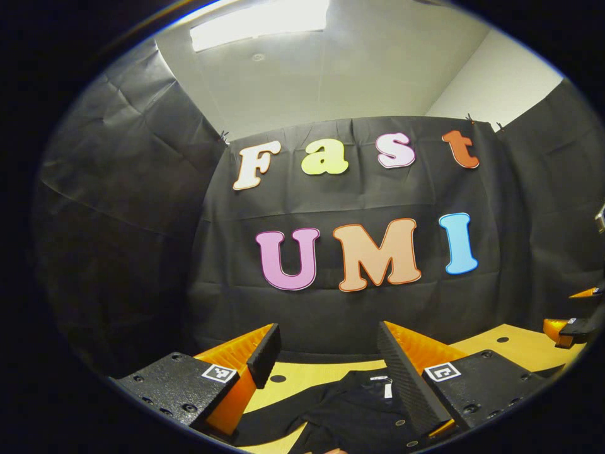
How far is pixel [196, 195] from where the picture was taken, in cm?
94.5 centimetres

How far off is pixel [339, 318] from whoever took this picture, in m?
0.717 metres

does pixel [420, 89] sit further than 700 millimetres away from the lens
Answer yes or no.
yes

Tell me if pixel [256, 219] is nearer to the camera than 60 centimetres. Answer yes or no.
no

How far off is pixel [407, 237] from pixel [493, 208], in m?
0.472 metres

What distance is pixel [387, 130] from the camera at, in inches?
34.1 inches

